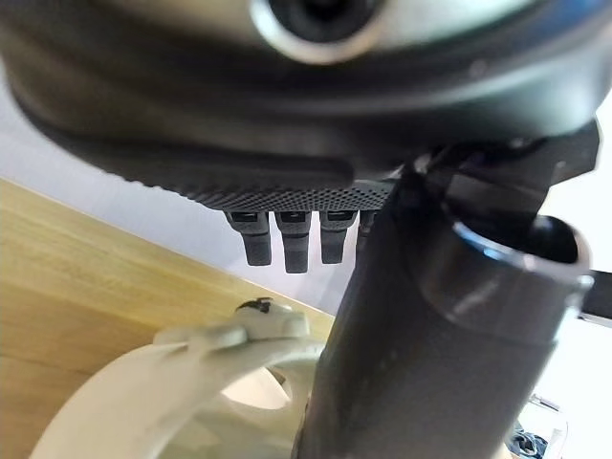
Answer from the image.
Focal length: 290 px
Query: What's the camera depth reading for the point at [252, 184]? [centimeters]
Result: ~6.6 cm.
Query: Is the point at [313, 396] less than 21 cm away from where the picture was taken? Answer yes or no.
Result: Yes.
Query: Camera distance of the point at [346, 430]? [centimeters]
Result: ~7.5 cm.
Query: Range to the point at [493, 144]? [centimeters]
Result: ~5.3 cm.
Query: Estimate, in the real 3D scene, the distance from the point at [493, 144] to the point at [373, 160]. [centimeters]
Result: ~2.1 cm.
Query: How far are the point at [252, 184] and the point at [346, 430] from each other? [centimeters]
Result: ~6.6 cm.
